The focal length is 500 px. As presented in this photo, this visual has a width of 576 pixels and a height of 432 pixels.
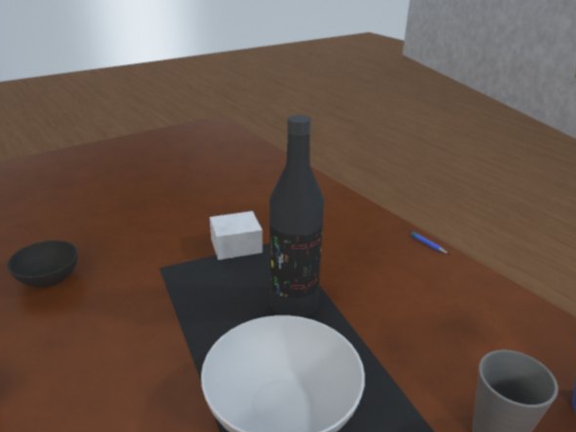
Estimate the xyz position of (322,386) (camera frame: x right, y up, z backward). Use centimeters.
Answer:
(4.4, -21.8, -63.9)

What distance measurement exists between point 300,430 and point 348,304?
0.251 m

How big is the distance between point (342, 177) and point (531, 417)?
7.631 feet

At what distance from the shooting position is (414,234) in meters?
0.962

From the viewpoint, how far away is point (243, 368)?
65.2 cm

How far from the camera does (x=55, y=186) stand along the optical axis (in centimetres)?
112.8

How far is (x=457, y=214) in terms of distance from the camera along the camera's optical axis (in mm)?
2471

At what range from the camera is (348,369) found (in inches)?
24.63

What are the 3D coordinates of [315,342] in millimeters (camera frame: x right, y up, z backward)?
(37, -168, -668)

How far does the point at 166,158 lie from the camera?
127.1 cm

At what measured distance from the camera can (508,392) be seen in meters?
0.595

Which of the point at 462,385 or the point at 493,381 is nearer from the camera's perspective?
the point at 493,381

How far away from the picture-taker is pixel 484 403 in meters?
0.547

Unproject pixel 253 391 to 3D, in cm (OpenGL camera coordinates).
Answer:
(-4.4, -22.3, -63.5)

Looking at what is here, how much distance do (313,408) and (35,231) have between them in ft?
2.156

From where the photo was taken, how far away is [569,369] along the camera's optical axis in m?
0.684

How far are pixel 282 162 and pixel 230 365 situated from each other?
698 mm

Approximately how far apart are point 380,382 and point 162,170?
0.767 metres

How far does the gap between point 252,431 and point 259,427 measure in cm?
1.2
